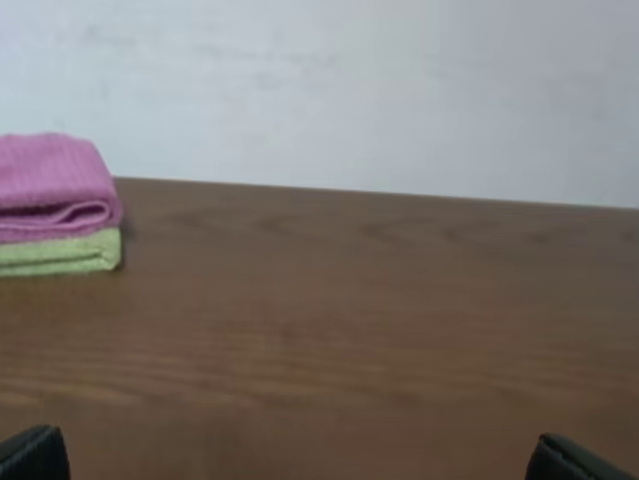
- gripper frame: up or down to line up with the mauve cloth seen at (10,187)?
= down
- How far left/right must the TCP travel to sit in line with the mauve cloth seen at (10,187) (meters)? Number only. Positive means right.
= -0.227
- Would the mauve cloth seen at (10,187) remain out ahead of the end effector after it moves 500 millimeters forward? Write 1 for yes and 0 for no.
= 0
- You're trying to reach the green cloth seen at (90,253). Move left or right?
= left
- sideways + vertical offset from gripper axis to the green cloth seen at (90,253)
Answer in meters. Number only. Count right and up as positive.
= -0.168, -0.091
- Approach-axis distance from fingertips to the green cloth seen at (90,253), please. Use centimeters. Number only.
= 30.8
